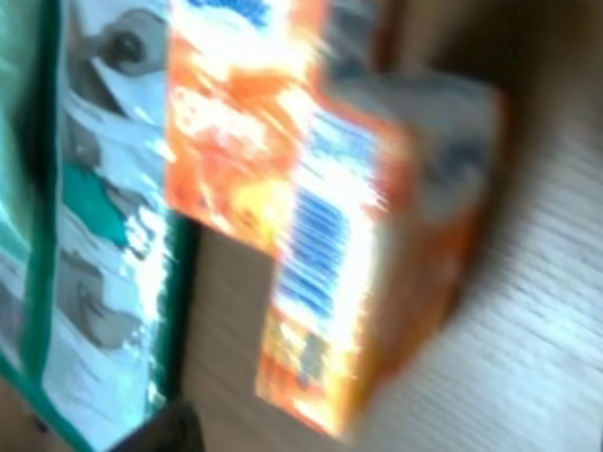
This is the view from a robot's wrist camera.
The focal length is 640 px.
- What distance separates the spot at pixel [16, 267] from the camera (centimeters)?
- about 29.1 cm
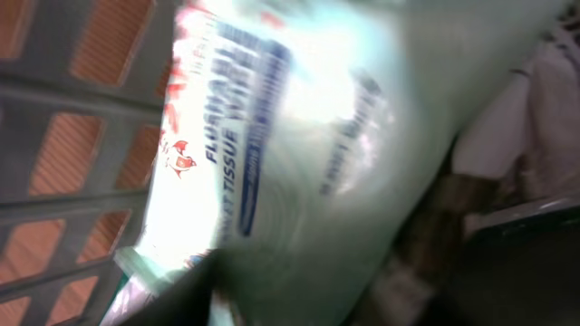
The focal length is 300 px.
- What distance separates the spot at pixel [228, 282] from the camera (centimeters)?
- about 9.3 cm
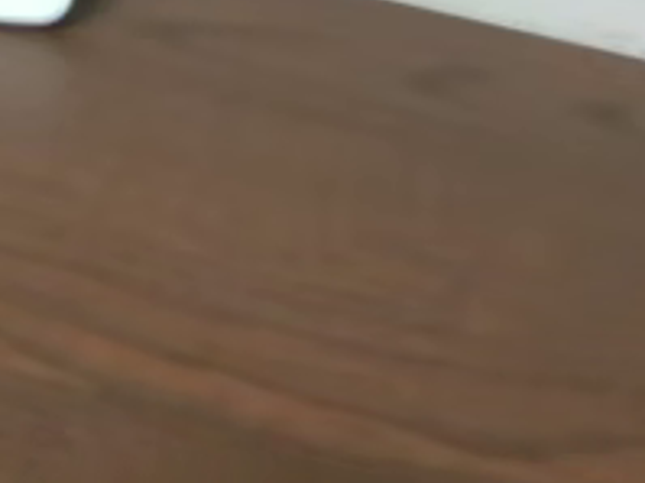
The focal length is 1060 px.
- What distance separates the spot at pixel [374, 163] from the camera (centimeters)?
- about 44.7 cm
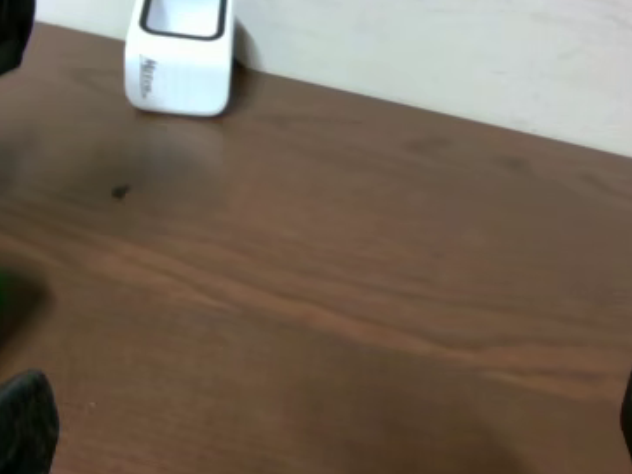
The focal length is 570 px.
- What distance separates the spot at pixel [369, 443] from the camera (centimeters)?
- about 26.5 cm
